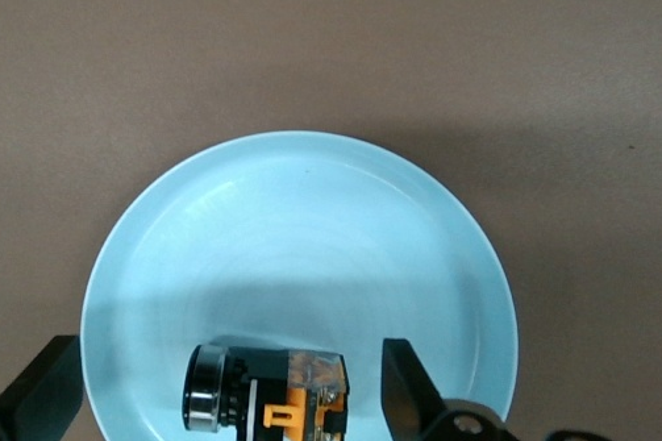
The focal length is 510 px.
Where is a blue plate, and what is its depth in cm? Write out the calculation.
Location: (309, 240)
Edges: (83, 307), (512, 307)
Apparent size = 512 - 83 = 429 px
Actual size ≈ 18.4 cm
Depth = focal length × actual size / apparent size = 510 × 18.4 / 429 = 21.9 cm
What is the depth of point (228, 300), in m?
0.234
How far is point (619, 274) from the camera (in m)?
0.226
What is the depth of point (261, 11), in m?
0.228
